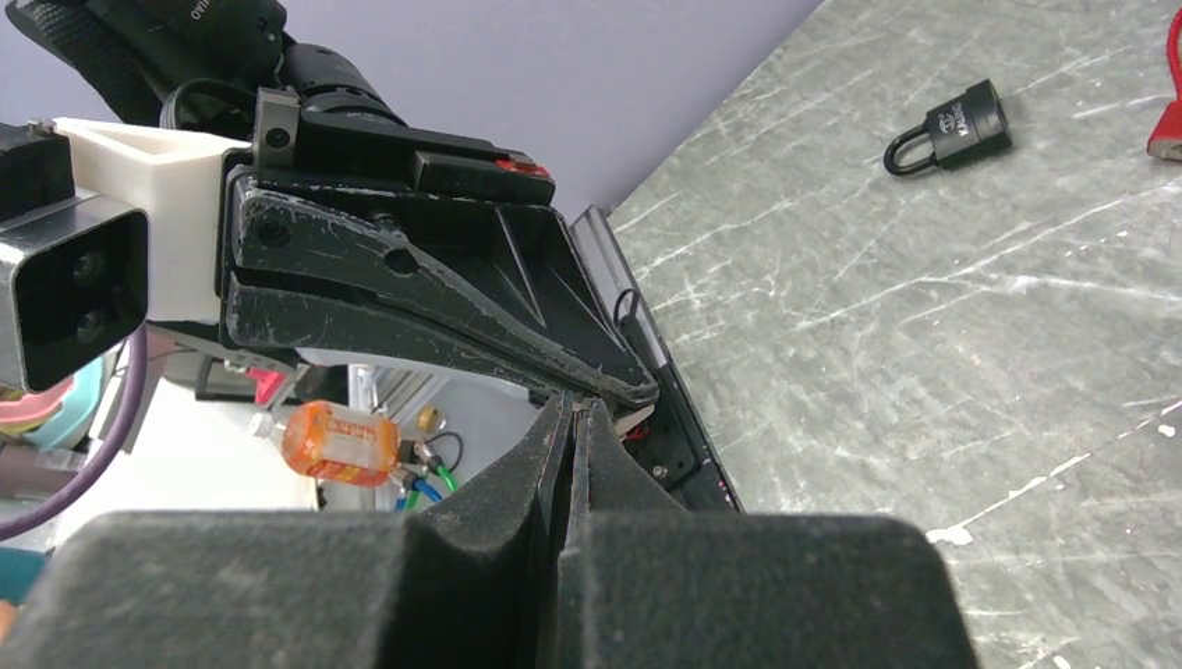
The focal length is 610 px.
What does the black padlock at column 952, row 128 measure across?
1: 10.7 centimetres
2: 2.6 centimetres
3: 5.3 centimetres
3
